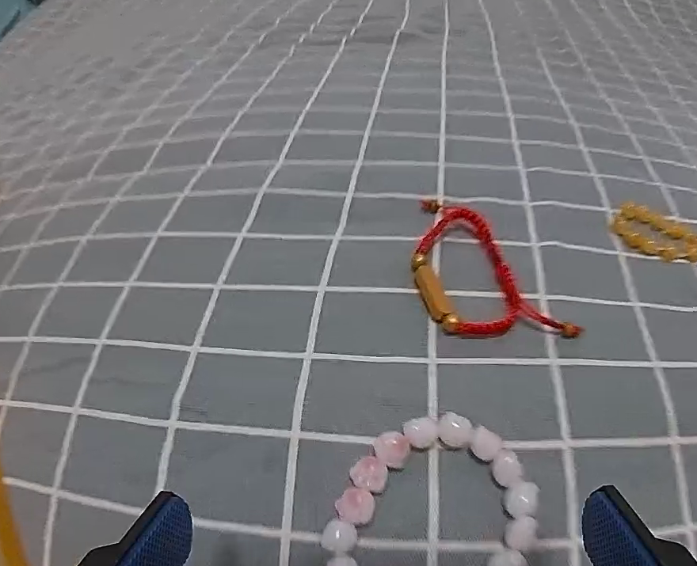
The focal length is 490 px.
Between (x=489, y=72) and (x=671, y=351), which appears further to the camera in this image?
(x=489, y=72)

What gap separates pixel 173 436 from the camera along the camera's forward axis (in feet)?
0.573

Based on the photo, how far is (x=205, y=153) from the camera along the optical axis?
1.046ft

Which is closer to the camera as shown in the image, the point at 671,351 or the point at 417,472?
the point at 417,472

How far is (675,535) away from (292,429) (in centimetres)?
15.1

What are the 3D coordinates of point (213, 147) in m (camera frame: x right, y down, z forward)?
(-0.094, -0.097, 0.325)

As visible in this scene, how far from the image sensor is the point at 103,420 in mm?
181

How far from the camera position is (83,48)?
1.914 feet

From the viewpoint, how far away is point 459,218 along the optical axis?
0.793ft

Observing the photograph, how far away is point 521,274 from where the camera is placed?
22.2 cm

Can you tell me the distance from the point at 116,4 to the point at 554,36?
71.0cm

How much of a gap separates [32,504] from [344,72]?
1.287 ft

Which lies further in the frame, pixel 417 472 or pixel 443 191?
pixel 443 191

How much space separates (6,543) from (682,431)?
0.918 feet

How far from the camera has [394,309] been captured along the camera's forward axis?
0.690 feet

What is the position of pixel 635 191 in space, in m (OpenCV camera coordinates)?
(0.180, -0.065, 0.270)

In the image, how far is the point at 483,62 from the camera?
0.421 meters
